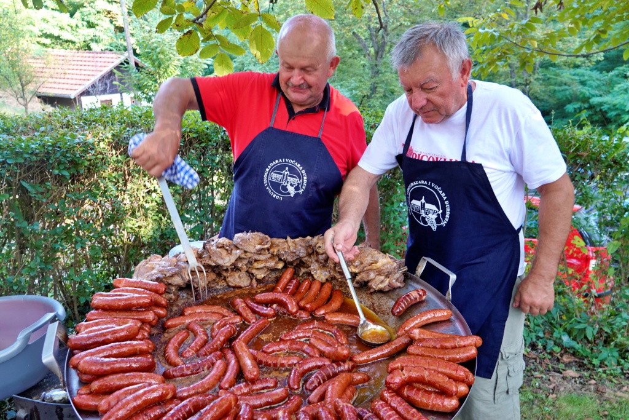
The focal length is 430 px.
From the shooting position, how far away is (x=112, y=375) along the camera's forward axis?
7.66 ft

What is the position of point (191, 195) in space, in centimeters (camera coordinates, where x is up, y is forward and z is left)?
(21, 645, 184)

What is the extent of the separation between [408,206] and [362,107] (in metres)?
5.55

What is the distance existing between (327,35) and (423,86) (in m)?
1.15

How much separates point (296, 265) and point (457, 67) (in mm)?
1988

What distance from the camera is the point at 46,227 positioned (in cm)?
533

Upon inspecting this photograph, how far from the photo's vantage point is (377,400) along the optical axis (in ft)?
7.51

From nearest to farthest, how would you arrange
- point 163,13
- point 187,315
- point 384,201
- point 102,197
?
1. point 187,315
2. point 163,13
3. point 102,197
4. point 384,201

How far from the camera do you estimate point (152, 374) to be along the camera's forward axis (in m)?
2.39

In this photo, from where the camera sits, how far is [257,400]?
7.55 ft

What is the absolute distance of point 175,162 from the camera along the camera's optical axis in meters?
2.98

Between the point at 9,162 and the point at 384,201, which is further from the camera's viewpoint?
the point at 384,201

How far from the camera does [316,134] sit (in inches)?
159

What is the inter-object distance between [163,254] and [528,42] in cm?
706

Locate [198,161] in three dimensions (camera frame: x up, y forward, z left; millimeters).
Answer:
(694, 6148, 1666)

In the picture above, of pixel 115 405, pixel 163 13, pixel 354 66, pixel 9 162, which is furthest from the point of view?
pixel 354 66

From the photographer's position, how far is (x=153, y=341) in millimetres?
2789

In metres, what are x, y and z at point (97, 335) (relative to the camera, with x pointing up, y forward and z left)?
(-0.76, 2.59, 1.31)

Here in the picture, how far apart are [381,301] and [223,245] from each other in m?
1.31

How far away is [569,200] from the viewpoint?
312 cm

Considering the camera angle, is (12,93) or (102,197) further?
(12,93)

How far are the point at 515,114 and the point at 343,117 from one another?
1.59 m
